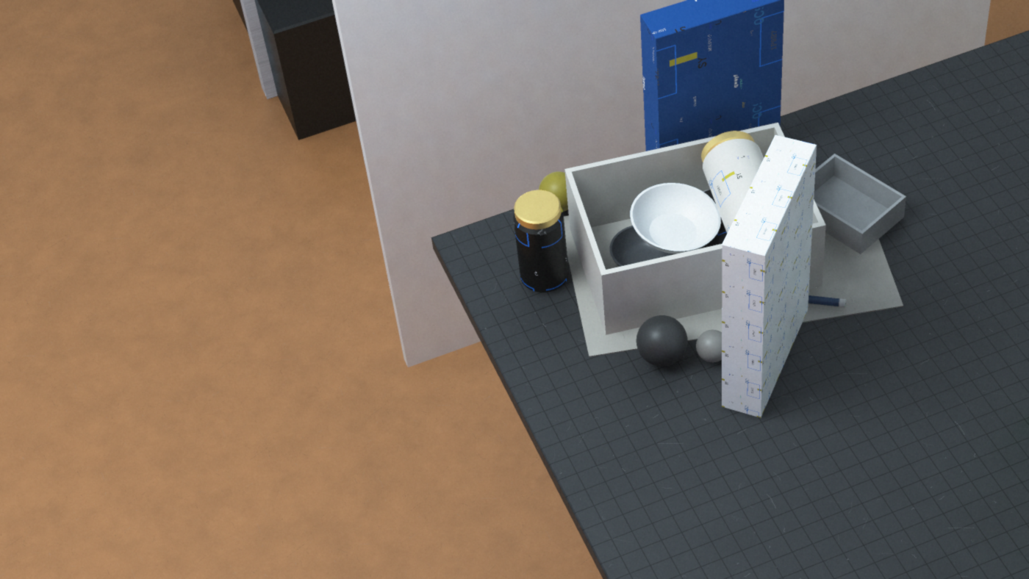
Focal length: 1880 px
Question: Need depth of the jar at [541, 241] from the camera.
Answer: about 2.48 meters

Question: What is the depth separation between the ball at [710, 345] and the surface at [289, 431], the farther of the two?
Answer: about 0.82 meters

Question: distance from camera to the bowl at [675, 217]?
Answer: about 2.54 meters

